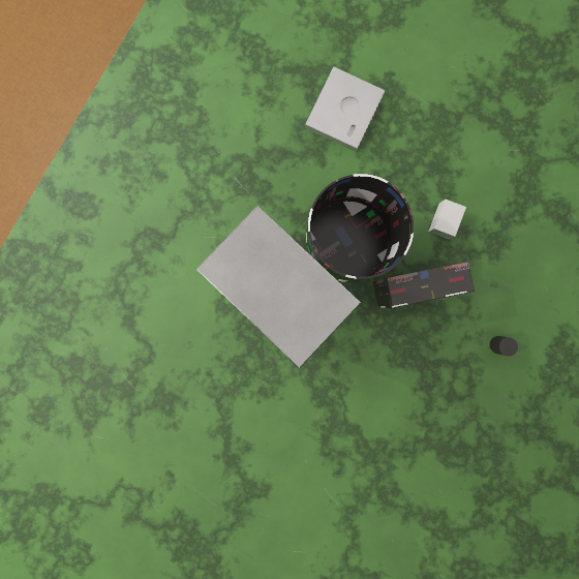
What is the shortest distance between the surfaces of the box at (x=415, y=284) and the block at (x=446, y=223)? 3.7cm.
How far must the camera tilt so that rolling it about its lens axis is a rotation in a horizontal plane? 2°.
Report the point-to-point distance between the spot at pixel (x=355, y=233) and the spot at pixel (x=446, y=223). 11.1cm.
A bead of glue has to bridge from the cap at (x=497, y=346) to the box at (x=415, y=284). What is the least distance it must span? 7.8cm.
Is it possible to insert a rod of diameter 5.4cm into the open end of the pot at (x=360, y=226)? Yes.
